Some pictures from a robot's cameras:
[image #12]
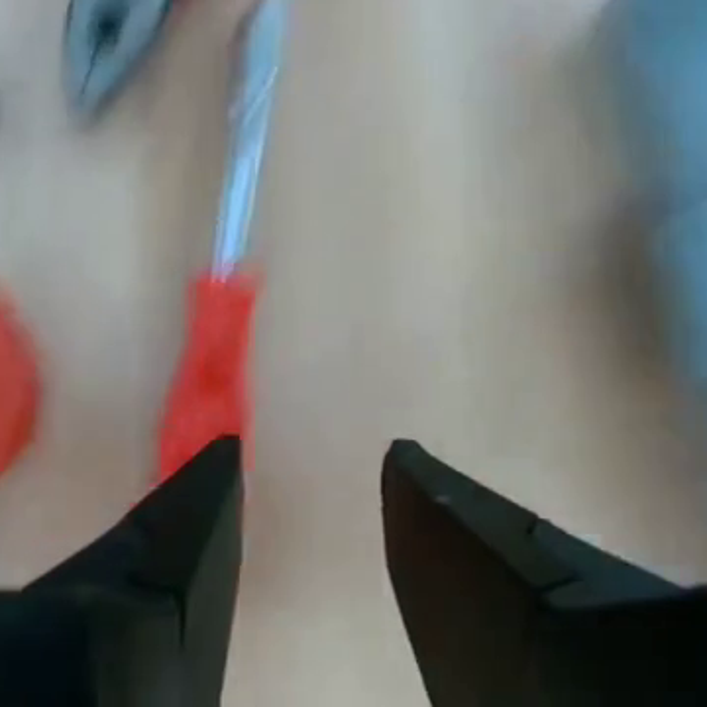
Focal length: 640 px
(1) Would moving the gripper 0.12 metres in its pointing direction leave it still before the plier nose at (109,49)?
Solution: no
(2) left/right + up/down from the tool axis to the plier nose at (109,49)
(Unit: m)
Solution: left by 0.046; up by 0.073
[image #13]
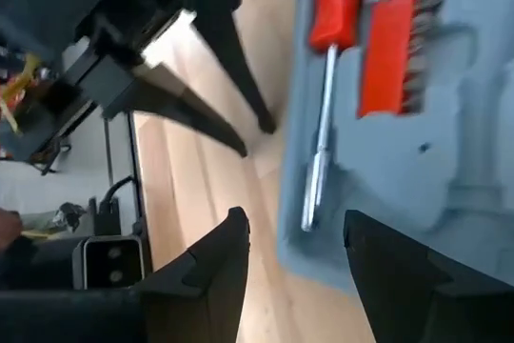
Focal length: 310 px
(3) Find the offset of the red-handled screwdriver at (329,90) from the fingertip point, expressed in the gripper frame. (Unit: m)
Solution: right by 0.015; up by 0.041; forward by 0.045
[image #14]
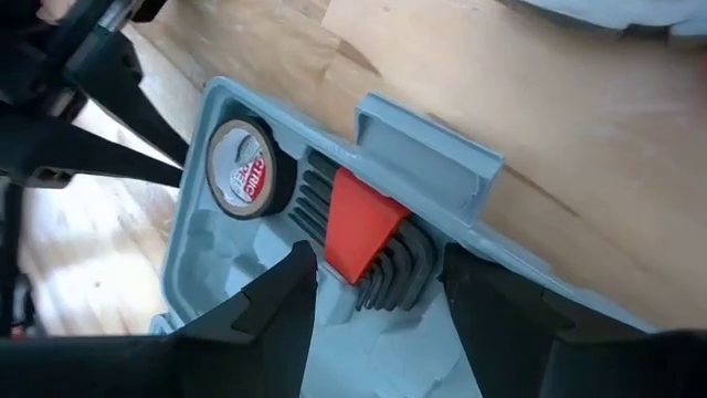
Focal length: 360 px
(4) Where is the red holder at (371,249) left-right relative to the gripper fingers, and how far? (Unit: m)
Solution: left by 0.005
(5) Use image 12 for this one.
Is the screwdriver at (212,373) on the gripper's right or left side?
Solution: left
